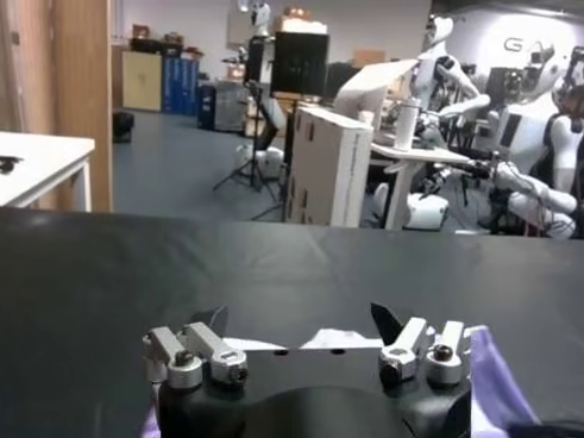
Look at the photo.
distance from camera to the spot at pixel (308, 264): 52.1 cm
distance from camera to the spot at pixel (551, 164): 177.7 cm
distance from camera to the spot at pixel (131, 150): 434.9 cm
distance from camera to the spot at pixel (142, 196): 302.5 cm
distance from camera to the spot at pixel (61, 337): 33.6 cm
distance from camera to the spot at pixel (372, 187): 357.5 cm
